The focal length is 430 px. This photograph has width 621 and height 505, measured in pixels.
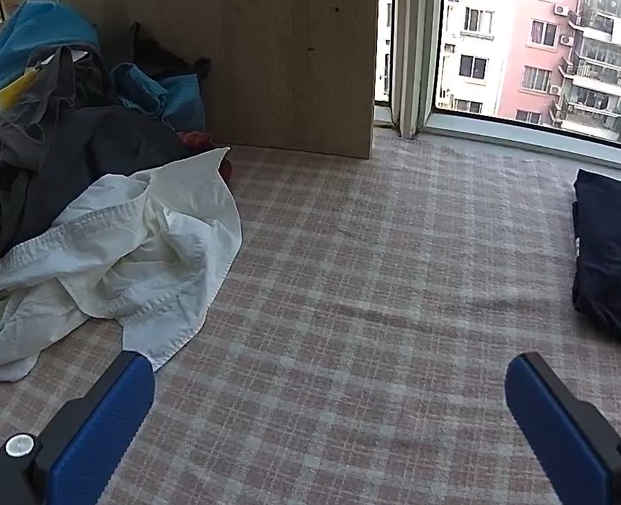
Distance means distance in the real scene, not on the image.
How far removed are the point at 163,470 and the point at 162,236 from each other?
0.761 ft

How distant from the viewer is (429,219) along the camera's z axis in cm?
50.7

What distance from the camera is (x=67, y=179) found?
15.33 inches

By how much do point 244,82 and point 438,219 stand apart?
1.076ft

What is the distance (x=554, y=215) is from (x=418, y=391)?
32.3cm

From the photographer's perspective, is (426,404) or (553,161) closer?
(426,404)

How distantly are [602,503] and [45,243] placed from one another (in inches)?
17.63

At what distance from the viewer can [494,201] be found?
0.523 meters

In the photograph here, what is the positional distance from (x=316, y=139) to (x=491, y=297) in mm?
333

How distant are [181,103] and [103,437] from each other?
52.7 centimetres

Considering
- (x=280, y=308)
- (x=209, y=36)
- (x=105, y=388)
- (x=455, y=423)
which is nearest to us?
(x=105, y=388)

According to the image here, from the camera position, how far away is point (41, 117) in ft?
1.189

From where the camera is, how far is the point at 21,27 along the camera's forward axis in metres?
0.441

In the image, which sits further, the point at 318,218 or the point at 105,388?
the point at 318,218

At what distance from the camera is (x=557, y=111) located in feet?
1.871

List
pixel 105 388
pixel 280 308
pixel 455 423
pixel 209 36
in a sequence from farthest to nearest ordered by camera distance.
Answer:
pixel 209 36
pixel 280 308
pixel 455 423
pixel 105 388

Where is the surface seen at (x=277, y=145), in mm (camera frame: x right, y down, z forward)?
(-50, -160, 623)

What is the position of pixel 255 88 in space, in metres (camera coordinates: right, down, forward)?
(-0.080, -0.231, 0.567)

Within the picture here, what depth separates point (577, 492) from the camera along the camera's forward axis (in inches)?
2.49

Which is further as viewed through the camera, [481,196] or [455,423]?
[481,196]

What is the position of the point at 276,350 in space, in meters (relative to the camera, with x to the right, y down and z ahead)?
(-0.032, 0.090, 0.386)

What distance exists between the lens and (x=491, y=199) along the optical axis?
0.526m

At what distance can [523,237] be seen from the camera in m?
0.476
